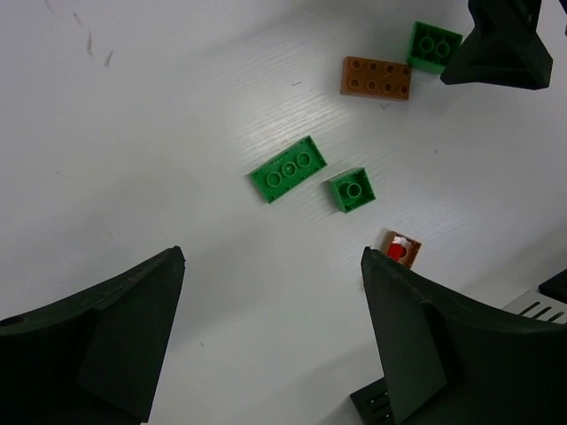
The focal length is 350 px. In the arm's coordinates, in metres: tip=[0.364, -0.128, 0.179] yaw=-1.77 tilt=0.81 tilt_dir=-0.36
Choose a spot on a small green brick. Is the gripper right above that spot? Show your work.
Small green brick: at (434, 44)
Where the gripper would land: (247, 219)
Gap right in the picture: about 0.168 m
Gap up in the picture: about 0.157 m
Picture right, in the arm's axes = (cos(yaw), sin(yaw)) = (cos(-1.77), sin(-1.77)) = (-0.198, -0.980)
Picture up, in the arm's axes = (-sin(yaw), cos(yaw)) = (0.980, -0.198)
Move = gap right * picture right + gap up * picture up = 0.168 * (-0.198, -0.980) + 0.157 * (0.980, -0.198) = (0.121, -0.196) m
Goal = tip + move = (0.364, -0.128) + (0.121, -0.196) = (0.485, -0.324) m
Distance to move = sqrt(0.121^2 + (-0.196)^2) = 0.230 m
Lined up (within 0.02 m)? 0.230 >= 0.02, so no
